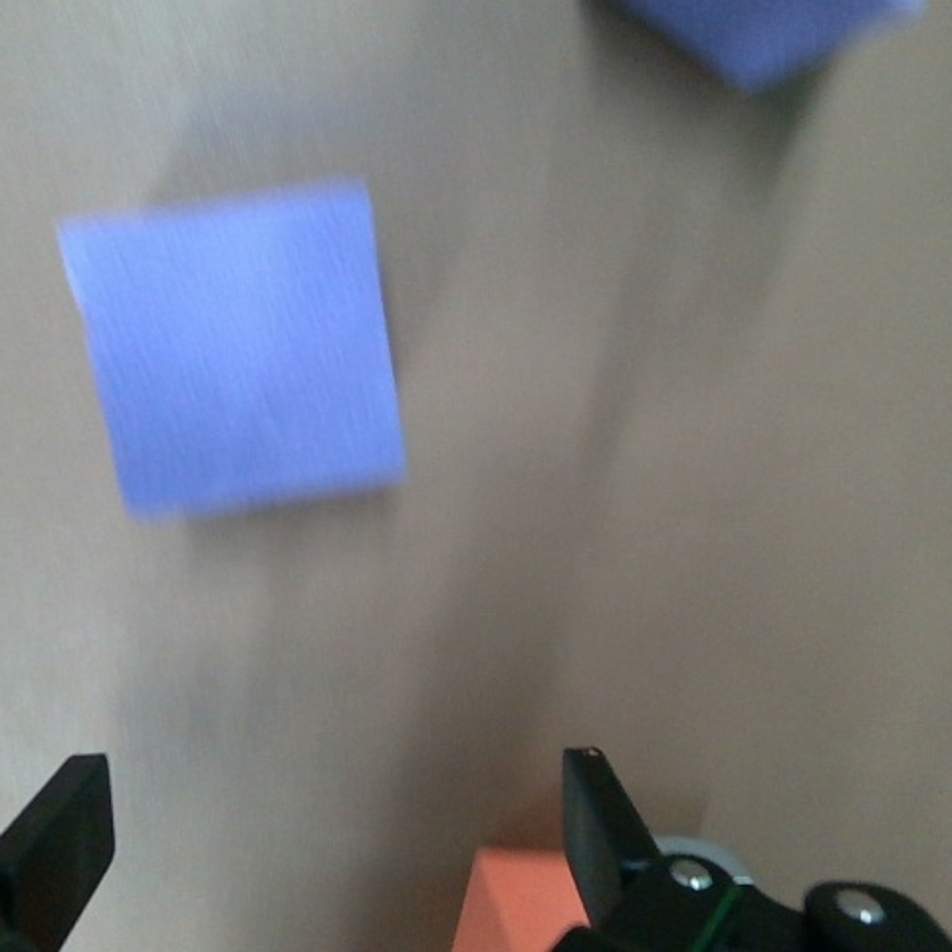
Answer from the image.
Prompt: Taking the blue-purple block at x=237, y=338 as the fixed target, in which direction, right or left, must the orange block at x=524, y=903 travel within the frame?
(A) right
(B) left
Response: (B)

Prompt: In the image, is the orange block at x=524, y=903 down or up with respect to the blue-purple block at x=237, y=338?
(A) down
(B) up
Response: (A)

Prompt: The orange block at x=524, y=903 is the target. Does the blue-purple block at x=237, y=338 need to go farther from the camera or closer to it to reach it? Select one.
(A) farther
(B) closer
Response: (A)

